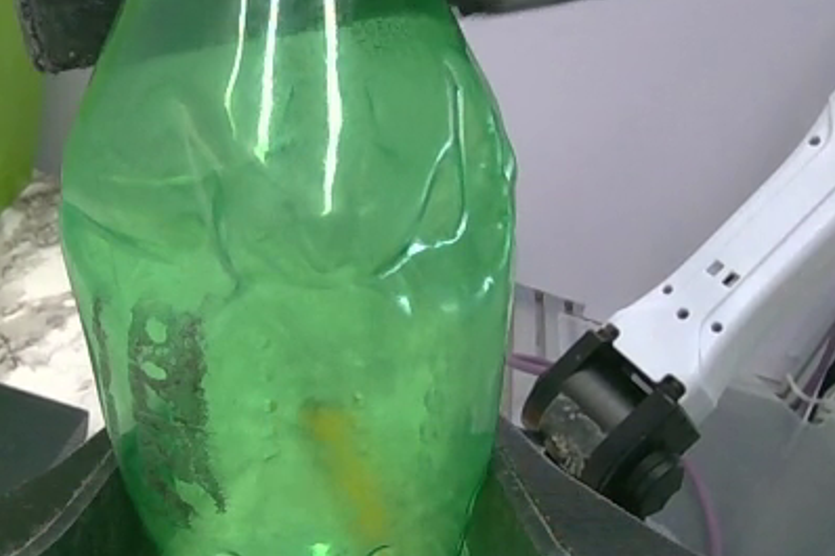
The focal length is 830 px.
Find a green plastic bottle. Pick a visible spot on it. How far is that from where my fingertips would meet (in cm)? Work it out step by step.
Where the fingertips would meet: at (317, 421), depth ≈ 14.9 cm
Green plastic bottle: at (290, 212), depth ≈ 8.7 cm
Forward = object depth − fingertip depth = 8.7 − 14.9 = -6.2 cm
Right of the fingertips ≈ 0.0 cm
Down from the fingertips ≈ -3.0 cm
Total distance = √(forward² + right² + down²) = √((-6.2)² + 0.0² + (-3.0)²) = 6.9 cm
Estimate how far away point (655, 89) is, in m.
0.666
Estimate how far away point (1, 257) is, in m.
0.629
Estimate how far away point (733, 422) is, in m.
0.705
